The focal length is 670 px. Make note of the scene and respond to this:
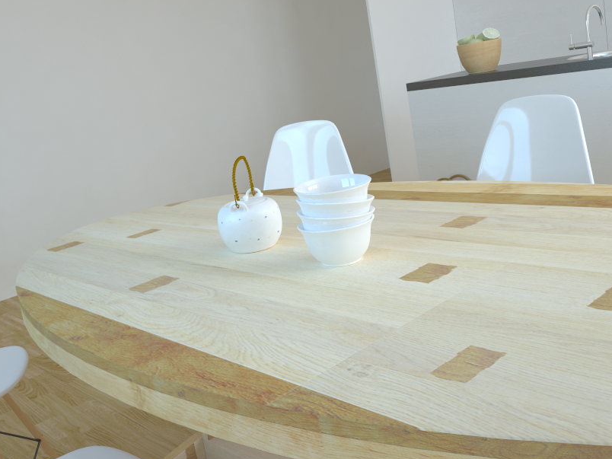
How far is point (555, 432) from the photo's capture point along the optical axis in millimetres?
676

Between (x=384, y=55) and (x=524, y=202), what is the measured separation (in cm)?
318

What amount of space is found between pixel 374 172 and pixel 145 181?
2.52 m

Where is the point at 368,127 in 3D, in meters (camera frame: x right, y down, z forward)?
(0.61, -0.99, 6.49)

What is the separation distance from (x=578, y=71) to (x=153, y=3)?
10.5ft

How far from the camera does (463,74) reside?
3.21 metres

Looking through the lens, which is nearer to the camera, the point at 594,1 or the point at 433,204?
the point at 433,204

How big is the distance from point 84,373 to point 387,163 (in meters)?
5.79

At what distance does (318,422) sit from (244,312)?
0.39m

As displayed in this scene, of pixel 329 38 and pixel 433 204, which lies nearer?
pixel 433 204

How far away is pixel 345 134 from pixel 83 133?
2592 mm

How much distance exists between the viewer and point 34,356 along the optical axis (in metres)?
3.18

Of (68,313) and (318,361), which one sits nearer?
(318,361)

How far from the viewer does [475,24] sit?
4959mm

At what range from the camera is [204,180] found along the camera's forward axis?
5227mm

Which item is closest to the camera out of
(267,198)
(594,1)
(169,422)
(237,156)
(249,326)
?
(249,326)

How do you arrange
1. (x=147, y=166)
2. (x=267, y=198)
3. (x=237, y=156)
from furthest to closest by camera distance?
(x=237, y=156)
(x=147, y=166)
(x=267, y=198)

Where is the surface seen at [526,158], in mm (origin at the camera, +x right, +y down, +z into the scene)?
(710, -230, 2197)

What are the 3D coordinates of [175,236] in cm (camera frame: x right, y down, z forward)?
(-35, 2, 181)

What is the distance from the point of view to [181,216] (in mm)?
2073

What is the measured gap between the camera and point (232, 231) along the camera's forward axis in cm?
148

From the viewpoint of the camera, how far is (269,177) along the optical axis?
272cm

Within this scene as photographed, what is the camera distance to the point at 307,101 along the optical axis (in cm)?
592
